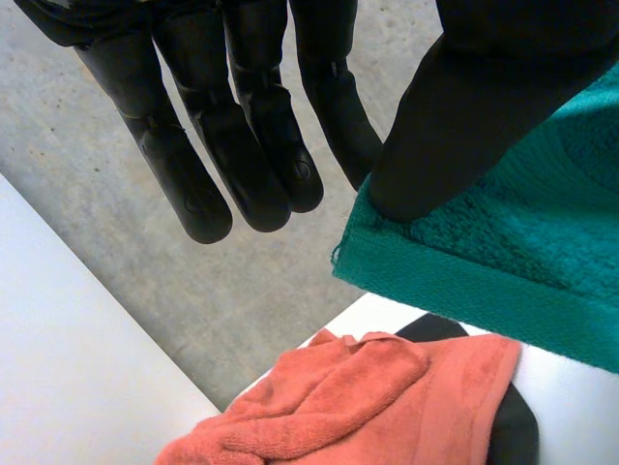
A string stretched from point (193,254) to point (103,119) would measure 27cm.
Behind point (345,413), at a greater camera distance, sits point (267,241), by 33cm.
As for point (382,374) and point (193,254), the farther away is point (193,254).
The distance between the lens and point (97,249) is 66cm.
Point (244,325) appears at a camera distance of 70cm.
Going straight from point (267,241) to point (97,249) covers 30cm.
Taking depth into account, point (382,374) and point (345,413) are 5cm apart.
